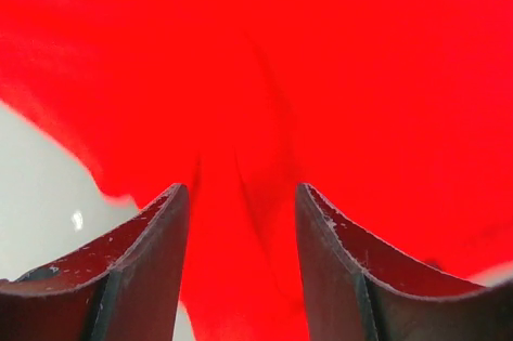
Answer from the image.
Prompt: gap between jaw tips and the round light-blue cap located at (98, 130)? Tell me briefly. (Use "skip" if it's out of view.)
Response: skip

